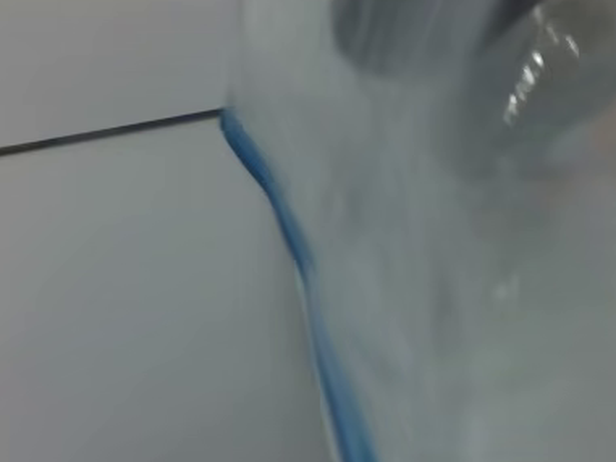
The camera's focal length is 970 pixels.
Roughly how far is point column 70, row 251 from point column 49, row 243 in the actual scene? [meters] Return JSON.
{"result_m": 0.01}
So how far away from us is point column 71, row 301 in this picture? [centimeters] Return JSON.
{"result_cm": 50}
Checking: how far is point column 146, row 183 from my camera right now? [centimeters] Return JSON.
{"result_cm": 50}
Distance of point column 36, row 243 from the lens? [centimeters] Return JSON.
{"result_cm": 50}
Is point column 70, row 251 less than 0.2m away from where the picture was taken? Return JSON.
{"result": false}
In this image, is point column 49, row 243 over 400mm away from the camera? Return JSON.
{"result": true}
